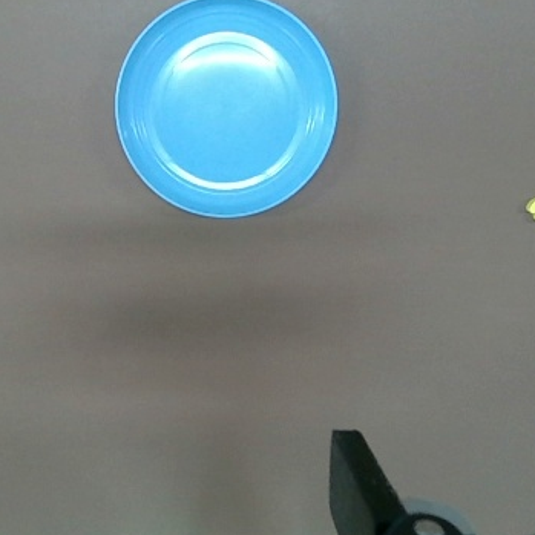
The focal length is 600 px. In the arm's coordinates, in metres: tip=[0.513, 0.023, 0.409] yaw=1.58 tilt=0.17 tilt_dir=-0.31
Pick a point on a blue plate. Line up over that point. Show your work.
Blue plate: at (226, 97)
Spot straight below the gripper: (206, 176)
Offset right in the image ~ 0.019 m
Offset up in the image ~ 0.073 m
Image right, in the arm's axes = (cos(yaw), sin(yaw)) = (cos(1.58), sin(1.58)) = (-0.009, 1.000)
Image up, in the arm's axes = (-sin(yaw), cos(yaw)) = (-1.000, -0.009)
Move = offset right * image right + offset up * image up = 0.019 * (-0.009, 1.000) + 0.073 * (-1.000, -0.009) = (-0.073, 0.018) m
Target = tip + move = (0.513, 0.023) + (-0.073, 0.018) = (0.440, 0.041) m
Length of the move = sqrt((-0.073)**2 + 0.018**2) = 0.075 m
Already lined up (within 0.02 m)? 0.075 >= 0.02, so no
